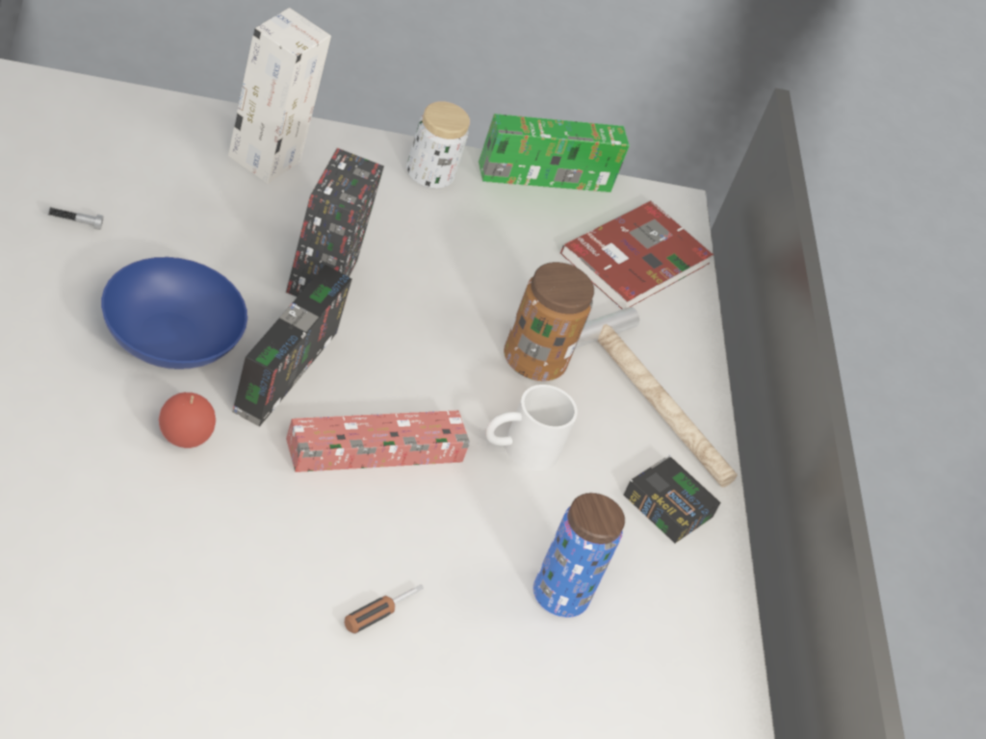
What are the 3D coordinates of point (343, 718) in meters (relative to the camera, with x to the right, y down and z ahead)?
(-0.153, 0.356, 2.033)

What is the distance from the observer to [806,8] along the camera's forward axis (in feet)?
15.89

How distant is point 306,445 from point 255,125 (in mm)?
493

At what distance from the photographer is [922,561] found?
3690 mm

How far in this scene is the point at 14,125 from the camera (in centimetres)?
250.1

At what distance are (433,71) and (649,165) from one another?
20.04 inches

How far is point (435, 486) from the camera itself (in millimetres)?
2273

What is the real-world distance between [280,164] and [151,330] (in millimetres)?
335

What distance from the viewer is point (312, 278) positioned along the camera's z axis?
2.39 meters

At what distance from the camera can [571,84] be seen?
4.40 metres

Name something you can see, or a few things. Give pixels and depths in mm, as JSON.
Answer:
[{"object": "box", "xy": [291, 345], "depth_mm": 2232}, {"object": "mug", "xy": [536, 427], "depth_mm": 2278}]

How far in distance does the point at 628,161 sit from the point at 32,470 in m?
2.33

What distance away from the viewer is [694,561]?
2.29 metres

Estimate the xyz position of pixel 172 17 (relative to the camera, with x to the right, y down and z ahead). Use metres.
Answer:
(-0.676, -0.743, 4.212)

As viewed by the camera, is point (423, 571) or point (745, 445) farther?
point (745, 445)

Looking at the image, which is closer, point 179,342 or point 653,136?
point 179,342

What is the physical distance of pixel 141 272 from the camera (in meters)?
2.34

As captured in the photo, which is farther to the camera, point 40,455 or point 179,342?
point 179,342
